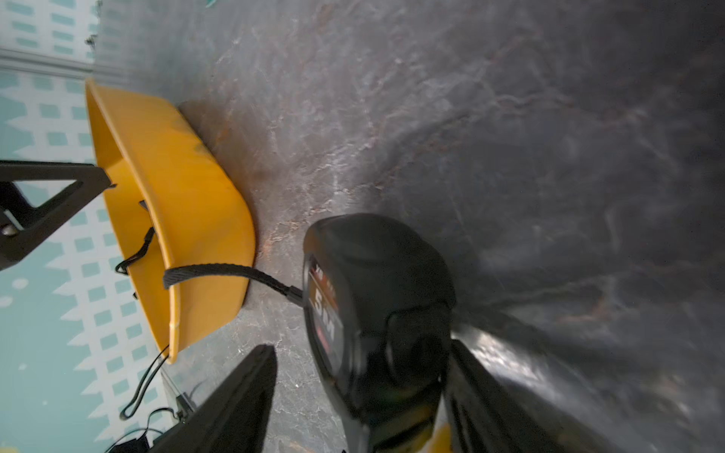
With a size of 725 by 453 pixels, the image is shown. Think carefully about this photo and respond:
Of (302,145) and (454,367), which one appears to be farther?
(302,145)

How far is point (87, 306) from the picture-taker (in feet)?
2.070

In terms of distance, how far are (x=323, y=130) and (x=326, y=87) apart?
2.0 cm

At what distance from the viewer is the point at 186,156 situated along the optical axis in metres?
0.205

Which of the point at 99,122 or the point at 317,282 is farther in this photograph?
the point at 99,122

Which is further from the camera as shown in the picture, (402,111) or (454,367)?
(402,111)

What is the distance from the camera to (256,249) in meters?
0.216

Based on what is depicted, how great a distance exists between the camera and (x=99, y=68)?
0.540m

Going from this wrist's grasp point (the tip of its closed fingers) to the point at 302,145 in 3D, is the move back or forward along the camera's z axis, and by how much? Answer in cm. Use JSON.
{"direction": "forward", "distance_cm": 5.9}

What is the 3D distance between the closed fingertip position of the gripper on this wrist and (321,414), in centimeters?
13.7

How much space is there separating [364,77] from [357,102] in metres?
0.011

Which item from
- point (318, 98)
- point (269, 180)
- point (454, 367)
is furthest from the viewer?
point (269, 180)

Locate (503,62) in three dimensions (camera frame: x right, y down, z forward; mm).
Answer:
(48, -47, 82)

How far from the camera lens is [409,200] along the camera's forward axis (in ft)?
0.373

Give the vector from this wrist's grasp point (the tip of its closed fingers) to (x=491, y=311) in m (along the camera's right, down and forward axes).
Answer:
(0.052, -0.017, 0.004)

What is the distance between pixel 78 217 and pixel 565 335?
930mm

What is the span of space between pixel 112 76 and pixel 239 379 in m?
0.646

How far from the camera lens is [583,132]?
0.073 metres

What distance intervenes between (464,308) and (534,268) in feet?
0.102

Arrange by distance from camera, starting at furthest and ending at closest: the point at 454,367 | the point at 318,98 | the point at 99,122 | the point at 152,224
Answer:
1. the point at 152,224
2. the point at 99,122
3. the point at 318,98
4. the point at 454,367

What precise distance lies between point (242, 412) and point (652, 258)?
0.123 m

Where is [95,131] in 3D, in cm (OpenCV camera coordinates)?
(-28.6, -8.9, 27.7)

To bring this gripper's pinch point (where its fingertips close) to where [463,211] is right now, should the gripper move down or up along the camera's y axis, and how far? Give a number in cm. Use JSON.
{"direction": "up", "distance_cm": 5.4}

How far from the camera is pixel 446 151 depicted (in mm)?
99

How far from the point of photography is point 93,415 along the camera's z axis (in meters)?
0.634

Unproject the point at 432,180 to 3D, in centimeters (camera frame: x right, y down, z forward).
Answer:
(3.1, -1.5, 10.5)

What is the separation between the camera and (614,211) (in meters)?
0.072
